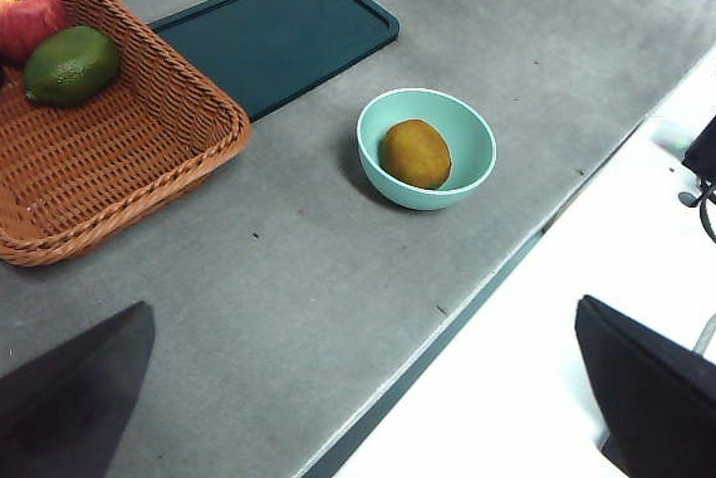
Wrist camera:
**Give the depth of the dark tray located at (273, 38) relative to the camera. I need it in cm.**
Somewhere near 60.9 cm.

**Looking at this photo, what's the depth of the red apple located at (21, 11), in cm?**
It's roughly 46.6 cm from the lens.

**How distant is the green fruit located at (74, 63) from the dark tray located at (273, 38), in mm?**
It comes to 206 mm.

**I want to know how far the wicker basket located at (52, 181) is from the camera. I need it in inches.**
Maybe 17.5 in.

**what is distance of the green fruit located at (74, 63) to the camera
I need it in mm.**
I'd estimate 465 mm.

